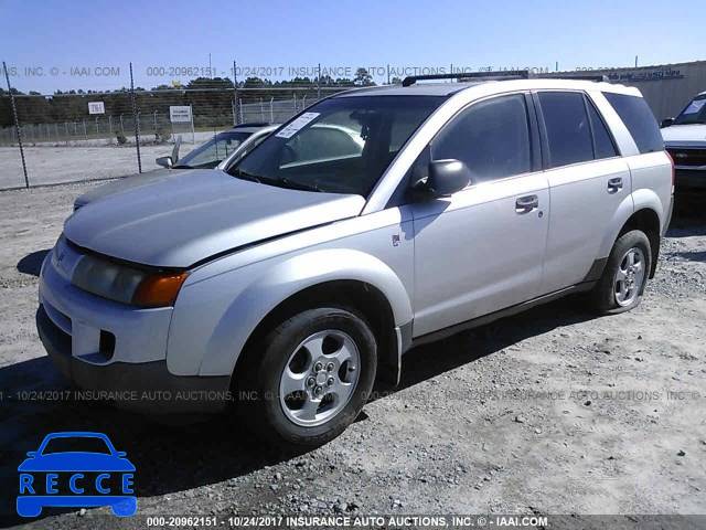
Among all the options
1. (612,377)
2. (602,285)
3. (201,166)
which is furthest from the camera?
(201,166)

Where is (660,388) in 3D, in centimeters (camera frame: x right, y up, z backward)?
(198, -79, -413)

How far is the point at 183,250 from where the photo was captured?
9.60 ft

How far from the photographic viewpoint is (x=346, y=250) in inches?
131

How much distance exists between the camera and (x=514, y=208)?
162 inches

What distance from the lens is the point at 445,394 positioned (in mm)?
4066

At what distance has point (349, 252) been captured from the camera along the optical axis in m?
3.33

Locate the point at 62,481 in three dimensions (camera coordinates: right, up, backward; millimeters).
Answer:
(-1417, -1056, -3125)

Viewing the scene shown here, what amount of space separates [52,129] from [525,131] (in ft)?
155

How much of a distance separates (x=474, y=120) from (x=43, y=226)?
769cm

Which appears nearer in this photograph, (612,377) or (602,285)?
(612,377)

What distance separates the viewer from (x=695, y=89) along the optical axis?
21953 millimetres

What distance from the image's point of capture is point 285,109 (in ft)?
91.6

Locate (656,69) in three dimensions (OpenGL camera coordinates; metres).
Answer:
(10.94, 7.05, -23.08)

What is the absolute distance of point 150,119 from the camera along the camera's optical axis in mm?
41062

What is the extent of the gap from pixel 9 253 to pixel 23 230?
1667mm

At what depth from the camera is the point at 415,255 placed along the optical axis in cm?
362

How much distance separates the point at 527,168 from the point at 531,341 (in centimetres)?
138

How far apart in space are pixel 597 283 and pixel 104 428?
380 cm

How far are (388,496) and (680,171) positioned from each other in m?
8.09

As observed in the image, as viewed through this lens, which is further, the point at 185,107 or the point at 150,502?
the point at 185,107

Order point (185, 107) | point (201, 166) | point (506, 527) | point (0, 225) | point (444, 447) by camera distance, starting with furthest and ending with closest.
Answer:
point (185, 107) > point (0, 225) > point (201, 166) > point (444, 447) > point (506, 527)

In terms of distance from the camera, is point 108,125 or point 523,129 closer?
point 523,129
